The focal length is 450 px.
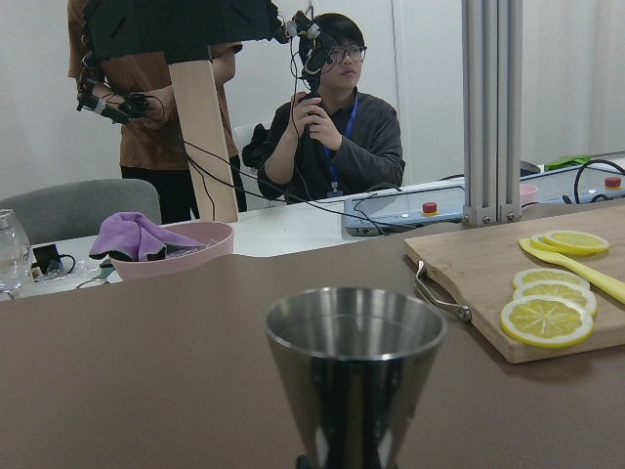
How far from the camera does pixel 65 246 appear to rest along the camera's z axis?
3.773ft

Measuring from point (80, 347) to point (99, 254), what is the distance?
1.013 feet

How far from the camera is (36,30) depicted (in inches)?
81.94

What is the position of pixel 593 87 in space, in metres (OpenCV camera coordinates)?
(1.387, -0.741, 2.240)

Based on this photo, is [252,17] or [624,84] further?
[624,84]

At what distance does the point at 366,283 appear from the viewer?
1.554 ft

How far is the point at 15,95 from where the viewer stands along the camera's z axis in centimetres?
214.2

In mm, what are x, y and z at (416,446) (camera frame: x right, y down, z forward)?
(59, 119, 259)

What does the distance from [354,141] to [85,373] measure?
1.157 meters

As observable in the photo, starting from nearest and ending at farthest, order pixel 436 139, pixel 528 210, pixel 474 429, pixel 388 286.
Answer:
pixel 474 429
pixel 388 286
pixel 528 210
pixel 436 139

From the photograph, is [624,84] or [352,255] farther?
[624,84]

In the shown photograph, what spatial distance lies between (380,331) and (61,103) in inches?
96.56

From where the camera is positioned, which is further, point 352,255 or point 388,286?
point 352,255

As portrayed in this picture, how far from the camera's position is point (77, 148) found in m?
2.264

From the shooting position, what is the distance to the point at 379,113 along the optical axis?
1.415m

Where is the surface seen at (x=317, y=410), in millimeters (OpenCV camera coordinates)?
(2, 56, 147)

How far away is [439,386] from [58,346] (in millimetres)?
346

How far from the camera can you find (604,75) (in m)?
2.185

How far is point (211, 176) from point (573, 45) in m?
2.027

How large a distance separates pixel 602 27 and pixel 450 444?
100.17 inches

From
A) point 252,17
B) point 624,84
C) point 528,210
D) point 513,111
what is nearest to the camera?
point 513,111

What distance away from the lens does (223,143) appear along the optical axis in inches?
44.30

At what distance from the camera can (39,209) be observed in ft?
4.037
